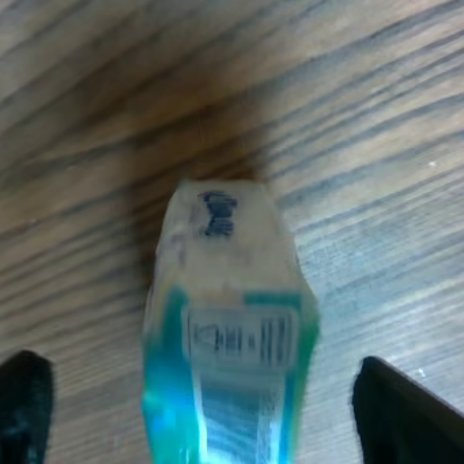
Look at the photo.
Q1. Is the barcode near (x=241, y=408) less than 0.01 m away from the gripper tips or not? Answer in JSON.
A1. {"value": false}

